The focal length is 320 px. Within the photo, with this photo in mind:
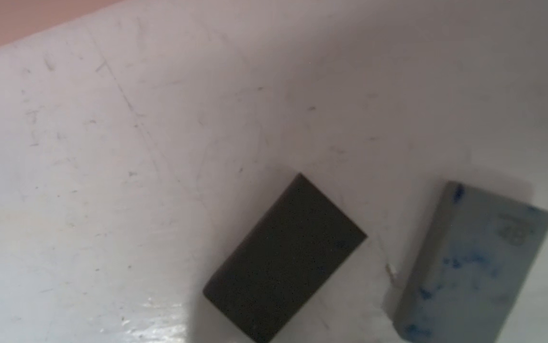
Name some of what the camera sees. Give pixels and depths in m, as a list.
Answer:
- blue-stained grey eraser [471, 271]: 0.092 m
- black eraser [284, 262]: 0.096 m

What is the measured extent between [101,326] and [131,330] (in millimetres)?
11

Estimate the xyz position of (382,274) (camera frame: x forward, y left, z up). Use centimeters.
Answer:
(10.2, -3.3, -3.0)

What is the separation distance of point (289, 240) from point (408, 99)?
5.0 cm

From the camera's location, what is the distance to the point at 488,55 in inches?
3.76

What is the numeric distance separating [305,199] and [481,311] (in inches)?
2.25

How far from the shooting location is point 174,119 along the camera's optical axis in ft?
0.319

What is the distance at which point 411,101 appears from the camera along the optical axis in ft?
0.318

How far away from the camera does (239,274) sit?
0.096m

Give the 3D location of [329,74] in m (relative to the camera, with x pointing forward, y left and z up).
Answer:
(0.096, -0.015, 0.025)

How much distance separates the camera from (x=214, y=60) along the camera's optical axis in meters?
0.096

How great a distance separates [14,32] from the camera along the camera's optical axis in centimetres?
9.4

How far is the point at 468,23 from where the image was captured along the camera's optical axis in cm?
9.5

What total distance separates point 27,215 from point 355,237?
0.105m

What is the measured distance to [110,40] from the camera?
0.312ft
